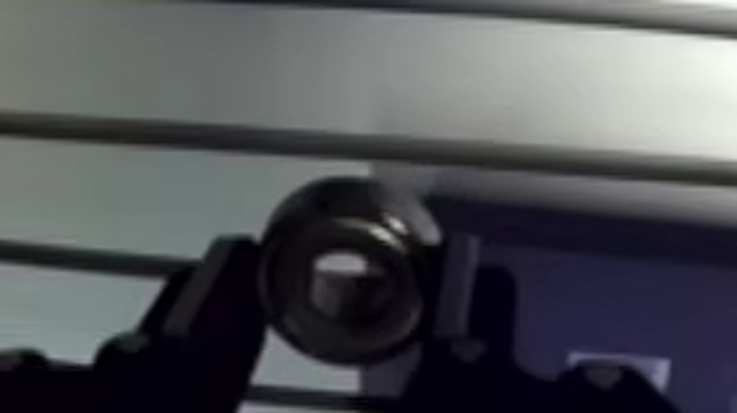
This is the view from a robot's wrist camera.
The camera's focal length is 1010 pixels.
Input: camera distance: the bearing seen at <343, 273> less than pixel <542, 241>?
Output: Yes.
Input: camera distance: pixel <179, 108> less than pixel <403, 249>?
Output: No.
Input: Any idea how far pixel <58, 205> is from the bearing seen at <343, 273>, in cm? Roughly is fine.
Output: I'd say 20 cm.
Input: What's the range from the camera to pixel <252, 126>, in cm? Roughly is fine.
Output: Roughly 32 cm from the viewpoint.
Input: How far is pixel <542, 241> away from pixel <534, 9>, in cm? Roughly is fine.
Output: About 7 cm, straight-line.
